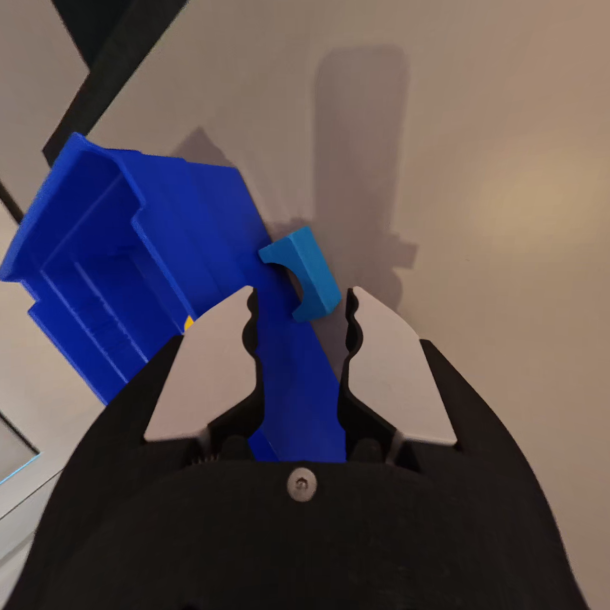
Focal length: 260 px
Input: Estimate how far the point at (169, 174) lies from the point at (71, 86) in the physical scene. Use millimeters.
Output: 199 mm
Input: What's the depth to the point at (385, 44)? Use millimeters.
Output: 125 mm
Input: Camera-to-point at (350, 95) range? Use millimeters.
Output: 141 mm
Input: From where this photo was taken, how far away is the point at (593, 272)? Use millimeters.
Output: 131 mm
